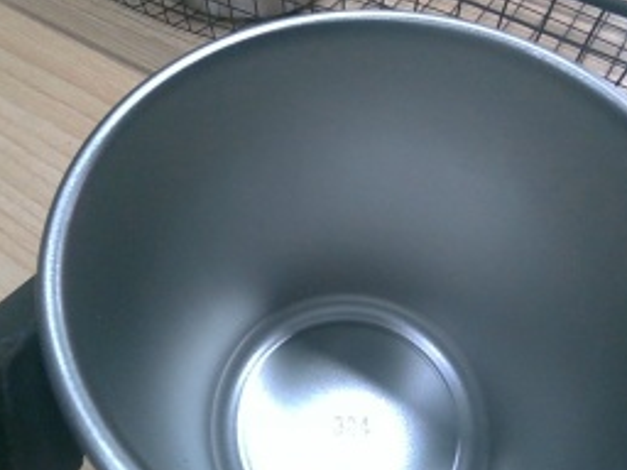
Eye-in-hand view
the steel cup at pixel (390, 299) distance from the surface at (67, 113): 17 centimeters
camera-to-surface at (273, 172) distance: 10 centimeters
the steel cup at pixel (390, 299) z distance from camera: 13 centimeters
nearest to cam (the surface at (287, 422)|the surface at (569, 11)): The surface at (287, 422)
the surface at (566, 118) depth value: 9 centimeters
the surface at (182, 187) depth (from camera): 9 centimeters
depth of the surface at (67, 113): 23 centimeters
